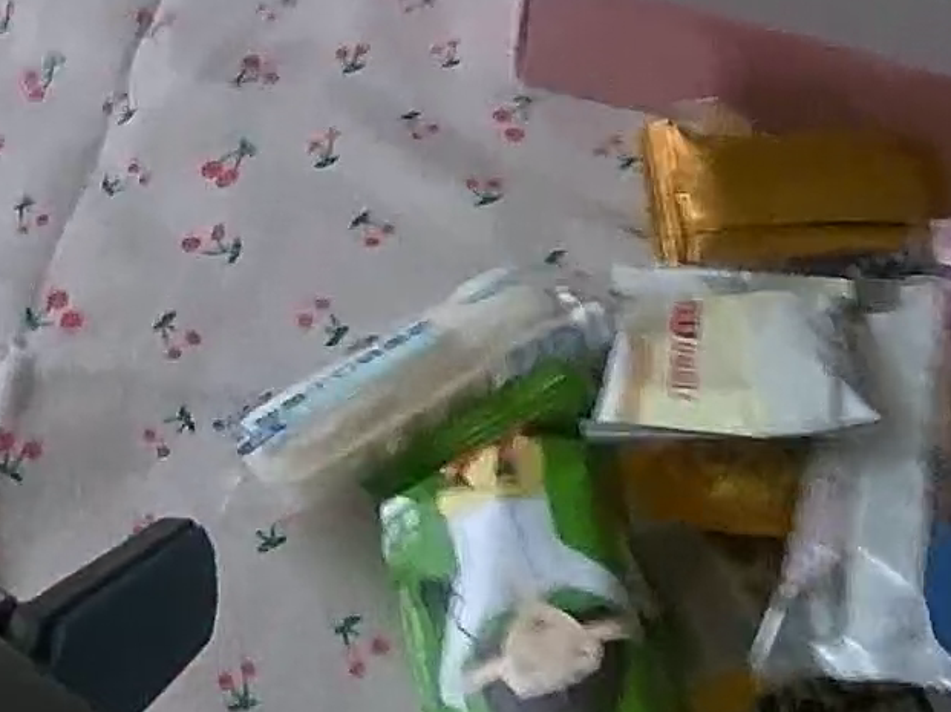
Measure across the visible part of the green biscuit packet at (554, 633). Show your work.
True size ≈ 4.9 cm
Edges: (416, 689), (647, 597)
Size in the image = √((647 − 416)² + (689 − 597)²) = 249 px
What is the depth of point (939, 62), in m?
0.385
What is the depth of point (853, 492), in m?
0.224
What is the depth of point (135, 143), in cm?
31.3
